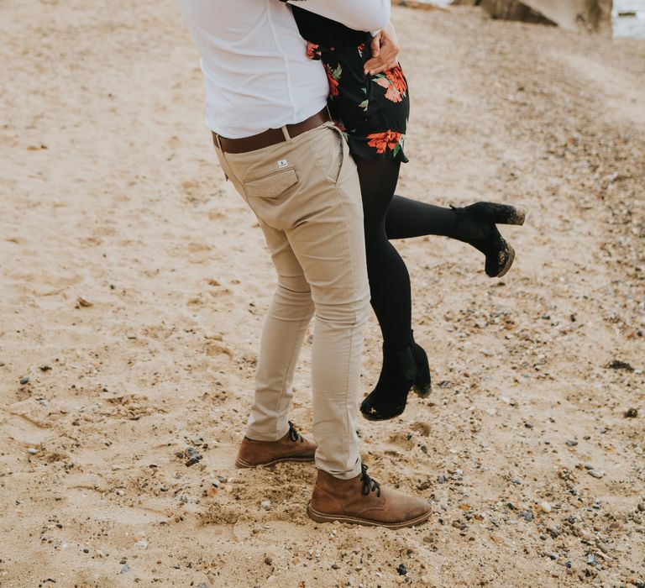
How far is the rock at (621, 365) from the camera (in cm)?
341.4
